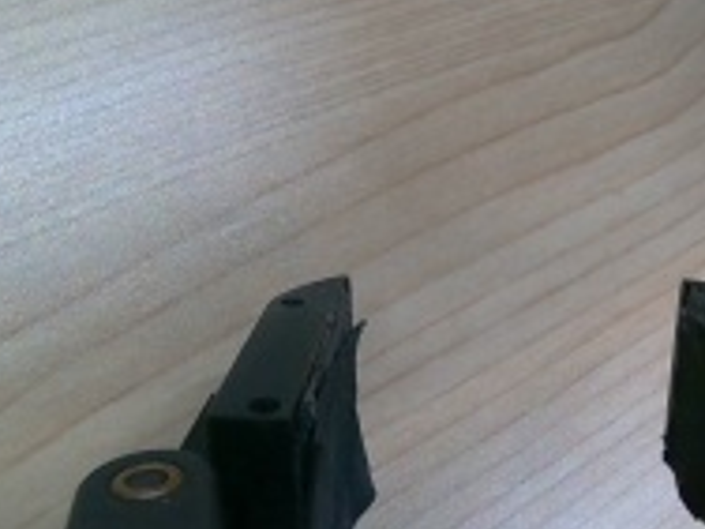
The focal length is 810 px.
<question>How far away from the viewer does point column 538, row 298 sit?
[a] 7.7 centimetres
[b] 14.3 centimetres</question>
<answer>b</answer>
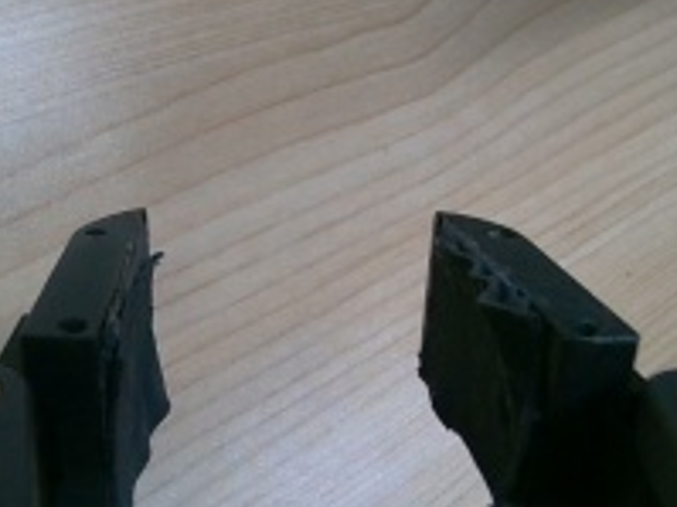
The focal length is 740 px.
<question>How far away from the viewer does point column 556, row 42 sit?
[a] 21.2 centimetres
[b] 40.8 centimetres</question>
<answer>a</answer>
